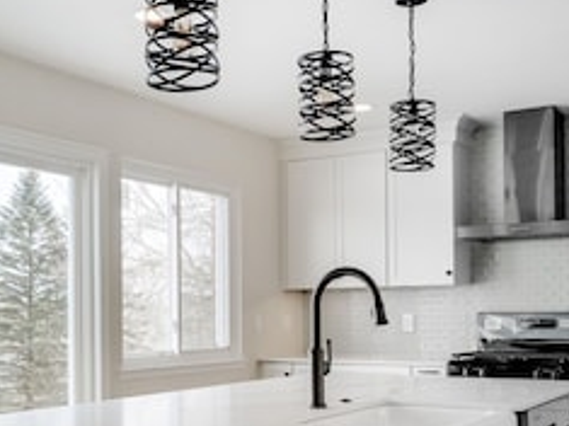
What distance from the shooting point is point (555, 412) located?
316cm

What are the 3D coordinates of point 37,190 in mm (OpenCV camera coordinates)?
(-1236, -110, 4390)

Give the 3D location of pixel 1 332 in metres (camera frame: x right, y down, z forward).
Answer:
(-1.34, 0.56, 4.06)

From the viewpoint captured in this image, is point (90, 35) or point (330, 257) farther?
point (330, 257)

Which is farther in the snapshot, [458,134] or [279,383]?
[458,134]

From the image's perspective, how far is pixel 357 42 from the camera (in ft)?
13.7

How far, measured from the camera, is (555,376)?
4.83 metres

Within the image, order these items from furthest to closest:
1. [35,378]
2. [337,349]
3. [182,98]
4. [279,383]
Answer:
[337,349] > [182,98] > [35,378] > [279,383]

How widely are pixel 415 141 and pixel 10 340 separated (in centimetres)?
213

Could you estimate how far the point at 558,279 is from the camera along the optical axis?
5585mm

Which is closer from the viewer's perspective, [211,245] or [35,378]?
[35,378]

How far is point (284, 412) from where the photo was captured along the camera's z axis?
250cm

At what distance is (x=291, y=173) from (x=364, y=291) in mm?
983

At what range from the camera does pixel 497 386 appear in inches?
134

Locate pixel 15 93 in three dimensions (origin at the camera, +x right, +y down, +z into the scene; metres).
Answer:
(-1.28, -0.56, 4.24)

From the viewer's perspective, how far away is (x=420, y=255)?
18.8ft

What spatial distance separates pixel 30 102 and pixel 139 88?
72 centimetres

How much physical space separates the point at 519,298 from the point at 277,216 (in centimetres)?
175

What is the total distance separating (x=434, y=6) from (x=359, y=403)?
1760 mm

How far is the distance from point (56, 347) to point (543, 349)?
2913mm

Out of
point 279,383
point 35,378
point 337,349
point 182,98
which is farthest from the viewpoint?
point 337,349

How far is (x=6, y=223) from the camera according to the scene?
418cm

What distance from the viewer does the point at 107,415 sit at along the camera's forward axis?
250 centimetres
